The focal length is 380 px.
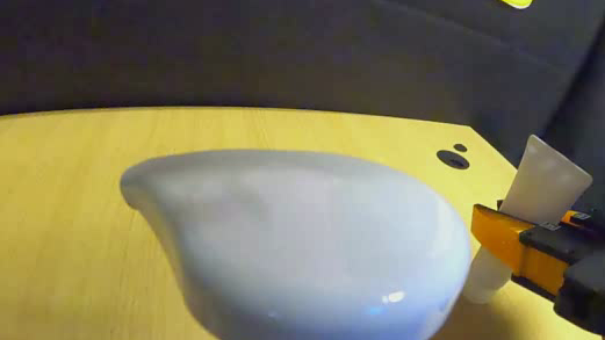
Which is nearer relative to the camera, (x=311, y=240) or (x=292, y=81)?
(x=311, y=240)

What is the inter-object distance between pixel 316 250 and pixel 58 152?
0.48 m

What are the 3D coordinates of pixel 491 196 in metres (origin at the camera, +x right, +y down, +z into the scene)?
(0.281, 0.038, 0.511)

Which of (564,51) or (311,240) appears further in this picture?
(564,51)

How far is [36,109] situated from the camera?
46.8 cm

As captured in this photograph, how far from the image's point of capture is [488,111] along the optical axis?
0.65 metres

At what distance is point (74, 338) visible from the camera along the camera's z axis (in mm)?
234

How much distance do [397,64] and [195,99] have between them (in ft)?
1.00

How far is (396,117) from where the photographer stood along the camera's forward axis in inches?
25.04

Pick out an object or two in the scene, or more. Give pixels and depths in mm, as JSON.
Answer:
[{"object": "upright pump bottle", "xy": [303, 306], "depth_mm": 46}]

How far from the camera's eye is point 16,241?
297 millimetres

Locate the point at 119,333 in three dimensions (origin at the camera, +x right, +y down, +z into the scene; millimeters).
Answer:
(-151, 143, 250)

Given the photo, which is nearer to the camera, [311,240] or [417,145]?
[311,240]

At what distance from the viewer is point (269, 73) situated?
52.3cm

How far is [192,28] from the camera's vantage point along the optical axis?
0.44m

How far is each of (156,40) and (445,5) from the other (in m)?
0.40

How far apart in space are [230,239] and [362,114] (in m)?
0.59

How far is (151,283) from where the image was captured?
11.72 inches
